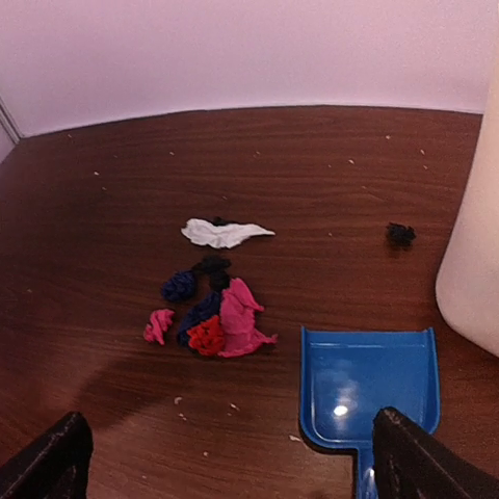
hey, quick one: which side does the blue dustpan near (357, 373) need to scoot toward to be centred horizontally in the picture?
left

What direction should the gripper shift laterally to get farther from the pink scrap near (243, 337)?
left

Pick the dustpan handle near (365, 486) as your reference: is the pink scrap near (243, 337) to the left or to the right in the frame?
left

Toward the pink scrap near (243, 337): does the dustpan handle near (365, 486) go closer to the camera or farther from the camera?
farther

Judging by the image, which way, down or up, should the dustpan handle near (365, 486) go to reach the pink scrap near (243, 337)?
up

